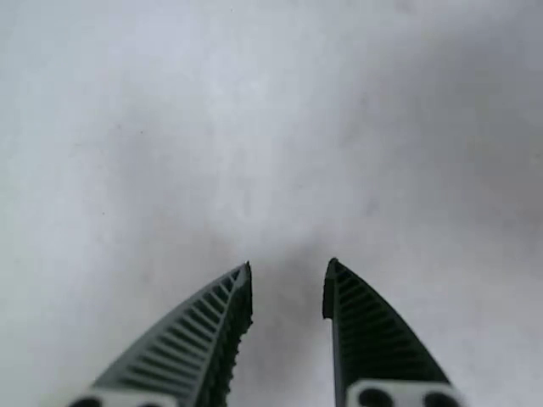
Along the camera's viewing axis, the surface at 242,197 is 15.7 centimetres out.
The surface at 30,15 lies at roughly 21.6 centimetres from the camera.
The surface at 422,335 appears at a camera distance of 12.7 centimetres.
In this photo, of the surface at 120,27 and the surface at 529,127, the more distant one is the surface at 120,27.
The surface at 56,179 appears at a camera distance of 18.6 centimetres.
